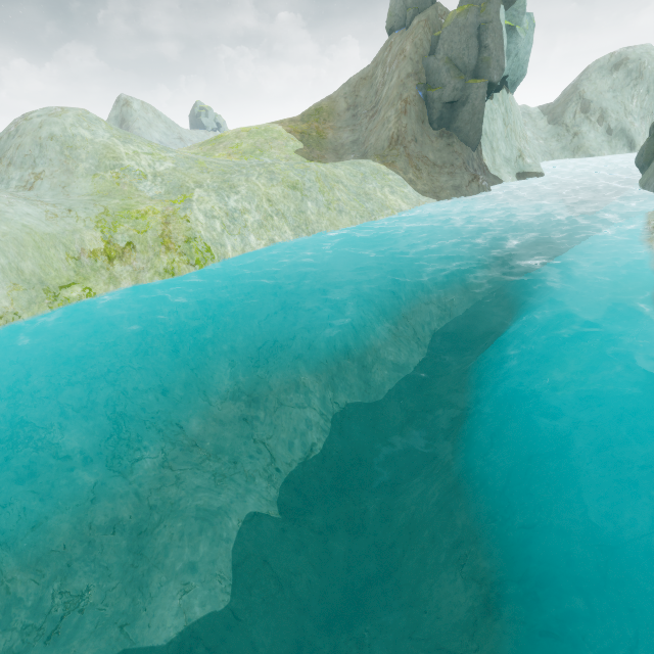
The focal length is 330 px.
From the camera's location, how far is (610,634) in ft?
18.5

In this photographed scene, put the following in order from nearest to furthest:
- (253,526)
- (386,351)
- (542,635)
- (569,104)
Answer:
(542,635) → (253,526) → (386,351) → (569,104)

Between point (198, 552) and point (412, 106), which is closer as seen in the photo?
point (198, 552)

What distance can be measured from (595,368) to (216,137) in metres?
36.4

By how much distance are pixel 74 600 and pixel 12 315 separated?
10.0 metres

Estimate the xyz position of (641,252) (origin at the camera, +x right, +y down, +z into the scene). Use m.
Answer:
(12.79, -3.02, 13.31)

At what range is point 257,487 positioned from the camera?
40.1ft

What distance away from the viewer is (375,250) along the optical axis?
20.9 m

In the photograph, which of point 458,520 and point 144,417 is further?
point 144,417

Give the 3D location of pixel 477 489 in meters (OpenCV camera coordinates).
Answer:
(4.24, 4.58, 9.20)

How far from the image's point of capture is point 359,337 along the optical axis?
1648 cm

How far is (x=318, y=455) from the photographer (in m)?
14.7

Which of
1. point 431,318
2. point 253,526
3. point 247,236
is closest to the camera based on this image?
point 253,526

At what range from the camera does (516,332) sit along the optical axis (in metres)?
13.1

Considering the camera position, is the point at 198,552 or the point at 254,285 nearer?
the point at 198,552

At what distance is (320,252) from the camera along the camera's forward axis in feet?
65.1

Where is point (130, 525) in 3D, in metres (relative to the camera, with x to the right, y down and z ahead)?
(-6.06, 6.12, 10.07)

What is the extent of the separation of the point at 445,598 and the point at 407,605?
187cm

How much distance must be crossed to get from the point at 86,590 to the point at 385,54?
44.4m

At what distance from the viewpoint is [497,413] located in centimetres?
1005

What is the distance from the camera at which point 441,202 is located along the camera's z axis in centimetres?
2645

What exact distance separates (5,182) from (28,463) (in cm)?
1636

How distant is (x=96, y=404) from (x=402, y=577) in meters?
12.1
